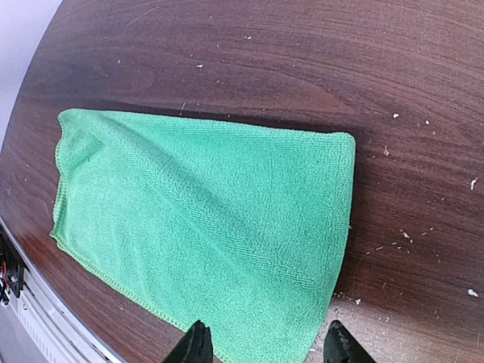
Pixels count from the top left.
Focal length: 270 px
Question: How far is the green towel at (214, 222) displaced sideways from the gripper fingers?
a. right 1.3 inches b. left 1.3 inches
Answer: b

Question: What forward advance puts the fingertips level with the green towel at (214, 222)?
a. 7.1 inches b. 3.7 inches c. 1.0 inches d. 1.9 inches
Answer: b

